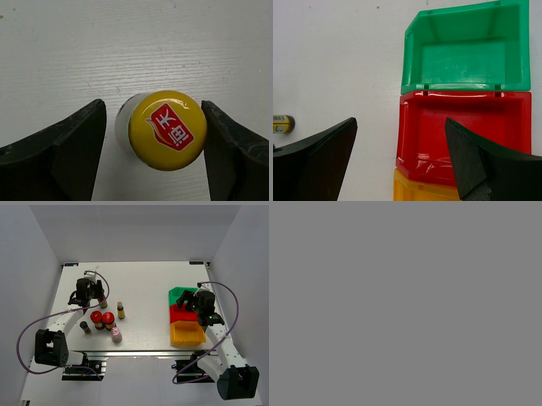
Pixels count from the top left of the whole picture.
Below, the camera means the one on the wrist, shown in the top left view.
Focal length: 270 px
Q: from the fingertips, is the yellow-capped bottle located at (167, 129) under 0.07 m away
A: yes
